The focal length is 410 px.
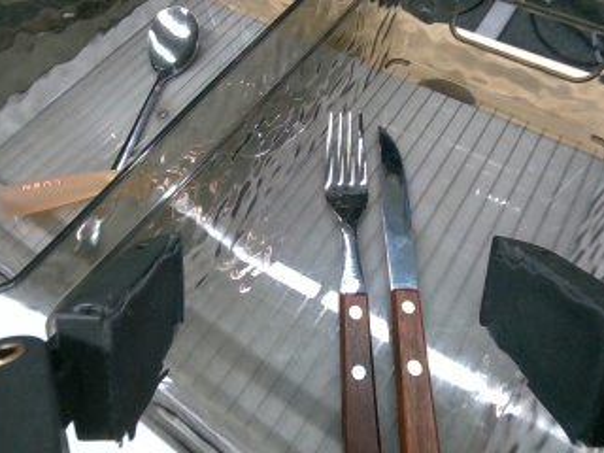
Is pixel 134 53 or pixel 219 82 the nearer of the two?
pixel 219 82

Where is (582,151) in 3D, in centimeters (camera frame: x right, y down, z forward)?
(16.5, -4.4, 24.4)

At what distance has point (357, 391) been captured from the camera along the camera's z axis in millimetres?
175

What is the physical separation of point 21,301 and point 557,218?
0.252 metres

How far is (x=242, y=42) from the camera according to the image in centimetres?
29.7

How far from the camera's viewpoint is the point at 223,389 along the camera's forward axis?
0.613 feet

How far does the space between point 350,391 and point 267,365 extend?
40mm

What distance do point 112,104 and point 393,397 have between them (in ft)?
0.807

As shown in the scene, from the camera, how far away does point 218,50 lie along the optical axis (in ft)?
0.963

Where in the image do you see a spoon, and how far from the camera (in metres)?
[155,65], 0.276 metres

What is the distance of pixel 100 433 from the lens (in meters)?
0.064

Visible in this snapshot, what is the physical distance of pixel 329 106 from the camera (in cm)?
25.2

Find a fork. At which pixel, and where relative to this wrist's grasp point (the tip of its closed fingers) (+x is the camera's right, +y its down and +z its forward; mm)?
(350, 255), offset (19, 9, 101)

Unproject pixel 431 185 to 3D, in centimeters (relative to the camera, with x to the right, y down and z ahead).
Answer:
(7.3, -2.3, 23.5)

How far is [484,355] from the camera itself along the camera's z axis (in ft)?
0.626

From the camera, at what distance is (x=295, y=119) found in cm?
23.5

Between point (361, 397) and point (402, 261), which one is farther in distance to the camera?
point (402, 261)

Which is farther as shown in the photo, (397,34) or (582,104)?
(397,34)

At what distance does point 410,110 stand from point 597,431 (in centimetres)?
22.4
